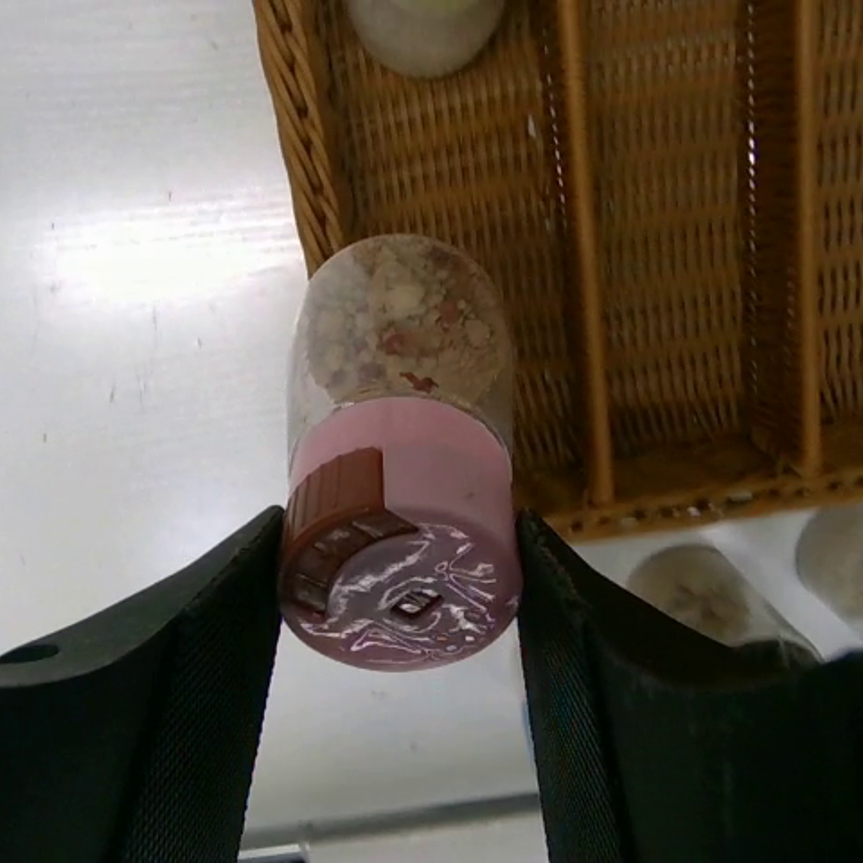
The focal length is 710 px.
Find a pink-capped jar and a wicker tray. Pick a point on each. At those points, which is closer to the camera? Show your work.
Pink-capped jar: at (398, 561), depth ≈ 11.3 cm
Wicker tray: at (729, 205), depth ≈ 31.3 cm
Compare the depths: 11.3 < 31.3
Closer: pink-capped jar
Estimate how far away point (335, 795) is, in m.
0.414
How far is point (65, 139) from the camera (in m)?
0.301
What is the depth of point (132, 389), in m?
0.335
